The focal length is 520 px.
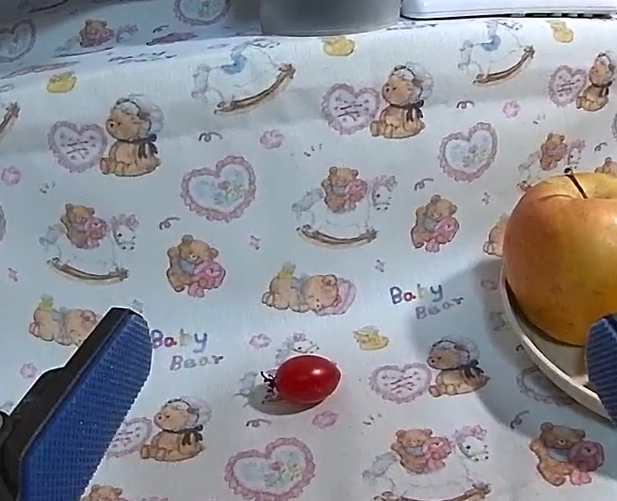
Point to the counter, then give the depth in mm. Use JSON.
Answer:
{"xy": [282, 485], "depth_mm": 194}

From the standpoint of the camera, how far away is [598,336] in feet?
0.32

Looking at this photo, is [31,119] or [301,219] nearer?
[31,119]

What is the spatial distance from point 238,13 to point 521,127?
185 millimetres

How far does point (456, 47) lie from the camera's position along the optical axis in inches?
9.39

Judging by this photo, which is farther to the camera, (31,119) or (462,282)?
(462,282)

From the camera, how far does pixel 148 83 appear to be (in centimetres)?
21.7

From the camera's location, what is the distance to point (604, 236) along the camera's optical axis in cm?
18.9

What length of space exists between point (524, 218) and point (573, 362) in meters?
0.07

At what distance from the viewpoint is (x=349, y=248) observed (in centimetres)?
27.5

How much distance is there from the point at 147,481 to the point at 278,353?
3.79 inches

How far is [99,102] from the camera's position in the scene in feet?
0.70

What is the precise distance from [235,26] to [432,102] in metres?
0.12

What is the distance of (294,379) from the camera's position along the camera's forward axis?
0.733 feet

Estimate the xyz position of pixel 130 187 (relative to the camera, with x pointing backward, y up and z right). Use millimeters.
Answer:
(-236, 28, -85)

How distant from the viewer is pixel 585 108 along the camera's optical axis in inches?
10.73

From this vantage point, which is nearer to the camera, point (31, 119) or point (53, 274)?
point (31, 119)

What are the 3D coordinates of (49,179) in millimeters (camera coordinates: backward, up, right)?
(-226, 29, -125)
